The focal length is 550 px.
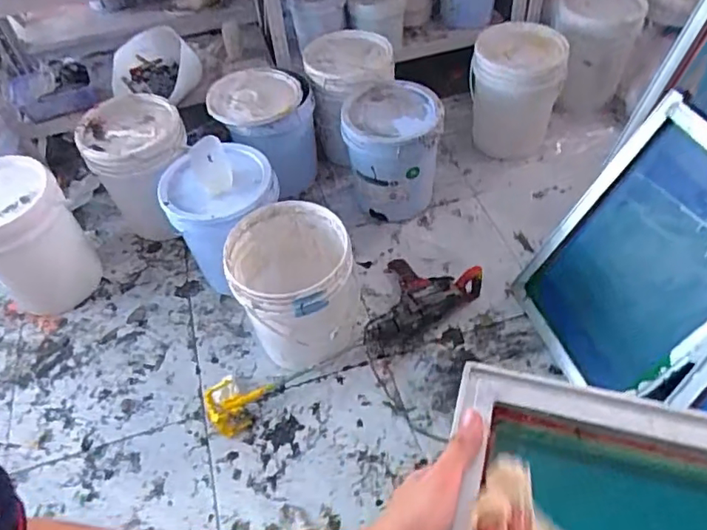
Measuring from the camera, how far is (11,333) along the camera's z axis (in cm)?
174.5

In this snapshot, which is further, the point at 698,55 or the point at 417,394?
the point at 417,394

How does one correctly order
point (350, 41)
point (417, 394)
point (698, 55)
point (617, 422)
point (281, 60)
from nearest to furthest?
point (617, 422)
point (698, 55)
point (417, 394)
point (350, 41)
point (281, 60)

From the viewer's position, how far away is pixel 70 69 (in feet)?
6.79

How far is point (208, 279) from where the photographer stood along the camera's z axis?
5.927 ft

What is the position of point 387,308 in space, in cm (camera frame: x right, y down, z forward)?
(10.6, 13.2, 169.8)

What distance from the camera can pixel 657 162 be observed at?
1.24 meters

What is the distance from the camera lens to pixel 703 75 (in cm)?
110.3

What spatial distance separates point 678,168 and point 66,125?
2044mm

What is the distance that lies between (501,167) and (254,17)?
1221mm

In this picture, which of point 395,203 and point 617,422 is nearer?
point 617,422

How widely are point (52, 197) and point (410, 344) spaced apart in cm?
112.1

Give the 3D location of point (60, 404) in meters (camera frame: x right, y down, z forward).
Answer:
(-0.824, 0.392, 1.602)

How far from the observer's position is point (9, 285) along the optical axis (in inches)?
72.54

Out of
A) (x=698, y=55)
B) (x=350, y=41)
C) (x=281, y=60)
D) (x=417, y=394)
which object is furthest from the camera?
(x=281, y=60)

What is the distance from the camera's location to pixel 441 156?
193.9 cm

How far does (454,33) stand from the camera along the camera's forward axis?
2.08 m

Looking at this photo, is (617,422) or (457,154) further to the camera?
(457,154)

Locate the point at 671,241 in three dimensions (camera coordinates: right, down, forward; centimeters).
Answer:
(72.1, -5.4, 122.9)

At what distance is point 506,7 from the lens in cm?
190.6

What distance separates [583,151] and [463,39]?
24.96 inches

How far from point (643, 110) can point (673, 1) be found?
80.1 centimetres

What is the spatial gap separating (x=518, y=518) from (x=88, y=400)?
151.7cm
